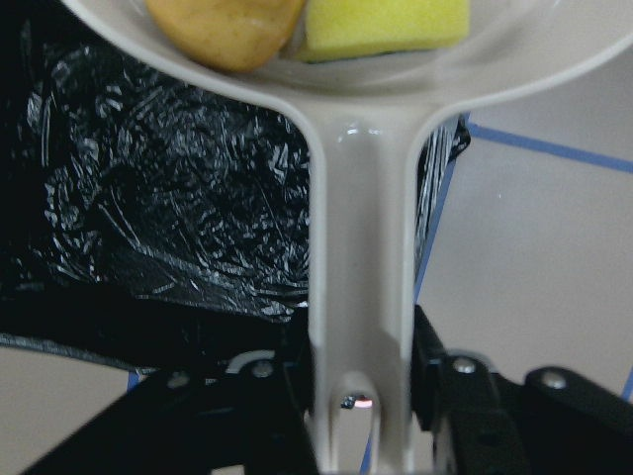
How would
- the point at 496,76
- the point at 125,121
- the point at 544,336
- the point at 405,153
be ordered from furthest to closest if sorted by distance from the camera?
the point at 544,336, the point at 125,121, the point at 496,76, the point at 405,153

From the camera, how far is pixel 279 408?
0.094 meters

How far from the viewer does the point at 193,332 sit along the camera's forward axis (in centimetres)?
37.4

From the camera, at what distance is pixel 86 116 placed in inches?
13.77

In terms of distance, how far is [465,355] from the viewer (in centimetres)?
11.6

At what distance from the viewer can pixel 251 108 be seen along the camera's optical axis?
351 millimetres

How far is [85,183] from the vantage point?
1.176ft

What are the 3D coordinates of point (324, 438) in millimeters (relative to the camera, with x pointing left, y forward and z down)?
(-1, 136, 60)

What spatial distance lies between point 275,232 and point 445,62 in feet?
0.746

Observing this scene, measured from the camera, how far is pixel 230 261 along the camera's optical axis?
0.373 m

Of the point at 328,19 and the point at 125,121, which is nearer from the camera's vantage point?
the point at 328,19

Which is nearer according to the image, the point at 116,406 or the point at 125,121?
the point at 116,406

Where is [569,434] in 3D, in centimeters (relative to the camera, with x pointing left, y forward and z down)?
(-5.2, 9.5, 4.1)

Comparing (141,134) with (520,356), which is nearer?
(141,134)

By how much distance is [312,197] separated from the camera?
0.134m

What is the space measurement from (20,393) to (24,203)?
183mm

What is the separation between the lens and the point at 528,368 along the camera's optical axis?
1.384 feet

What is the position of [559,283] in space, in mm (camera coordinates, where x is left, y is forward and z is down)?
(-215, 411, 42)

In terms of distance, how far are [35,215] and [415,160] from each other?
0.342m

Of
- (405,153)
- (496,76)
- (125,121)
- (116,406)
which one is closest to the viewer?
(116,406)

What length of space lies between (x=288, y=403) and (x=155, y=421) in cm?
2.6

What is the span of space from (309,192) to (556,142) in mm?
218

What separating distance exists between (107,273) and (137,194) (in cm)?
7.0
